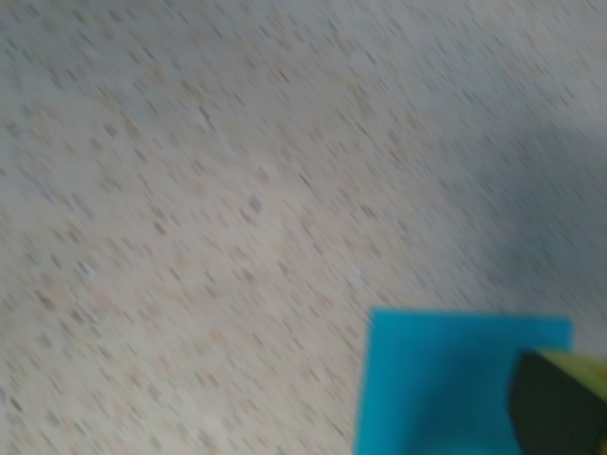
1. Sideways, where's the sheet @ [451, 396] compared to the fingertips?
Right: 10.5 centimetres
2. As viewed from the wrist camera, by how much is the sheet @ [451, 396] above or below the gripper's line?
Down: 15.8 centimetres
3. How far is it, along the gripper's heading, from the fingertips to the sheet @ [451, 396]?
13.1 centimetres
